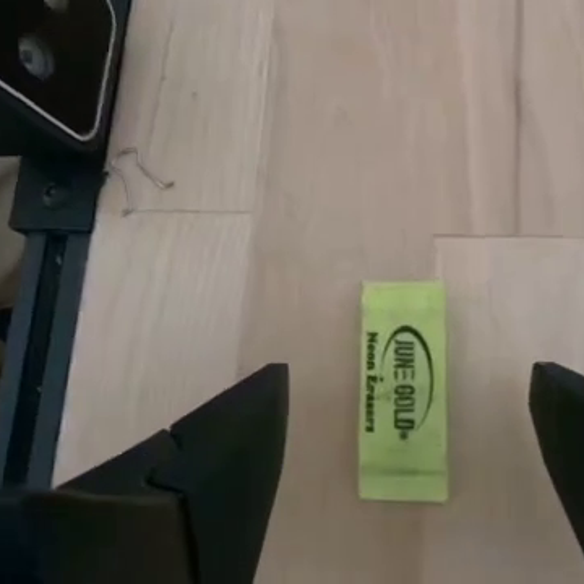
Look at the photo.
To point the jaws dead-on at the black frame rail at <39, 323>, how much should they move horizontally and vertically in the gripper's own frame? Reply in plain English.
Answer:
9.3 cm to the left and 0.1 cm up, then it's aligned.
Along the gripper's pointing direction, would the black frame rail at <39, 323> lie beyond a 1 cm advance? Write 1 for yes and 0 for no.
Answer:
1
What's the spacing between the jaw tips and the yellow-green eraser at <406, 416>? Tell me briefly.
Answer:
Around 1.1 cm to the yellow-green eraser at <406, 416>.
